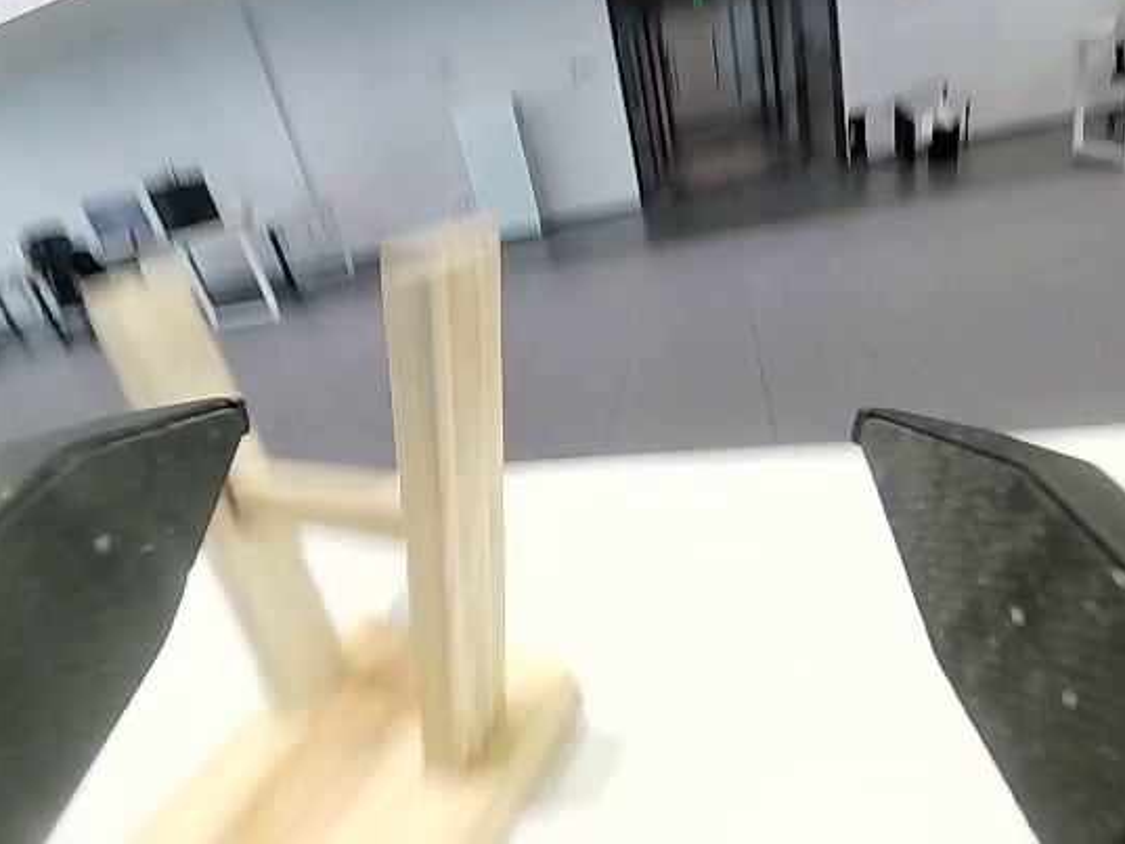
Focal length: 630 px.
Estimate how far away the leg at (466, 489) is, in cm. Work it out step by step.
Actual span ≈ 3.8 cm
Endpoints: (401, 493), (504, 488)
Span in pixels = √((504 - 401)² + (493 - 488)²) = 103 px
Depth = focal length · actual span / span in pixels = 630 · 3.8 / 103 = 23.2 cm
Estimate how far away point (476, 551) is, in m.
0.232
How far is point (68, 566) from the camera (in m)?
0.069
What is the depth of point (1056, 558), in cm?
6.4
